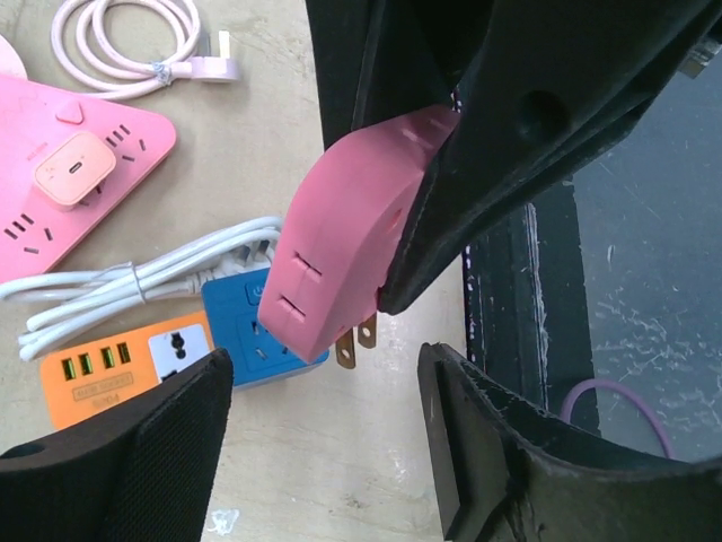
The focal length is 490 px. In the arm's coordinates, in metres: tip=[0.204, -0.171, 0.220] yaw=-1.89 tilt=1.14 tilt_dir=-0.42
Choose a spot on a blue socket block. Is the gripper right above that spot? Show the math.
Blue socket block: pixel (263, 360)
Where the gripper would land: (333, 354)
Error right in the picture ≈ -0.020 m
Error up in the picture ≈ 0.011 m
Picture right, in the arm's axes = (cos(yaw), sin(yaw)) = (cos(-1.89), sin(-1.89)) = (-0.314, -0.949)
Picture up, in the arm's axes = (-sin(yaw), cos(yaw)) = (0.949, -0.314)
Move = error right · picture right + error up · picture up = -0.020 · (-0.314, -0.949) + 0.011 · (0.949, -0.314) = (0.017, 0.016) m
New position = tip + move = (0.204, -0.171) + (0.017, 0.016) = (0.221, -0.155) m
Length of the move = √(0.017² + 0.016²) = 0.023 m
Lined up (within 0.02 m)? 0.023 ≥ 0.02, so no
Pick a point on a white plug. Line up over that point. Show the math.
White plug: pixel (210, 68)
Where the gripper would land: (333, 354)
Error right in the picture ≈ -0.069 m
Error up in the picture ≈ 0.231 m
Picture right, in the arm's axes = (cos(yaw), sin(yaw)) = (cos(-1.89), sin(-1.89)) = (-0.314, -0.949)
Picture up, in the arm's axes = (-sin(yaw), cos(yaw)) = (0.949, -0.314)
Move = error right · picture right + error up · picture up = -0.069 · (-0.314, -0.949) + 0.231 · (0.949, -0.314) = (0.241, -0.007) m
New position = tip + move = (0.204, -0.171) + (0.241, -0.007) = (0.445, -0.178) m
Length of the move = √(0.241² + (-0.007)²) = 0.241 m
Lined up before moving (within 0.02 m)? 0.241 ≥ 0.02, so no
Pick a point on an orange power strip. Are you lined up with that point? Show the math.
Orange power strip: pixel (97, 373)
Where the gripper would land: (333, 354)
Error right in the picture ≈ -0.116 m
Error up in the picture ≈ 0.008 m, after correcting for the viewing angle (in raw pixels, the point is below the landing spot)
Picture right, in the arm's axes = (cos(yaw), sin(yaw)) = (cos(-1.89), sin(-1.89)) = (-0.314, -0.949)
Picture up, in the arm's axes = (-sin(yaw), cos(yaw)) = (0.949, -0.314)
Move = error right · picture right + error up · picture up = -0.116 · (-0.314, -0.949) + 0.008 · (0.949, -0.314) = (0.044, 0.108) m
New position = tip + move = (0.204, -0.171) + (0.044, 0.108) = (0.248, -0.063) m
Length of the move = √(0.044² + 0.108²) = 0.117 m
Lined up (within 0.02 m)? 0.117 ≥ 0.02, so no
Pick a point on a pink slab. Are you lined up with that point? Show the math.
Pink slab: pixel (11, 117)
Where the gripper would land: (333, 354)
Error right in the picture ≈ -0.177 m
Error up in the picture ≈ 0.155 m
Picture right, in the arm's axes = (cos(yaw), sin(yaw)) = (cos(-1.89), sin(-1.89)) = (-0.314, -0.949)
Picture up, in the arm's axes = (-sin(yaw), cos(yaw)) = (0.949, -0.314)
Move = error right · picture right + error up · picture up = -0.177 · (-0.314, -0.949) + 0.155 · (0.949, -0.314) = (0.203, 0.119) m
New position = tip + move = (0.204, -0.171) + (0.203, 0.119) = (0.407, -0.052) m
Length of the move = √(0.203² + 0.119²) = 0.235 m
Lined up (within 0.02 m)? 0.235 ≥ 0.02, so no
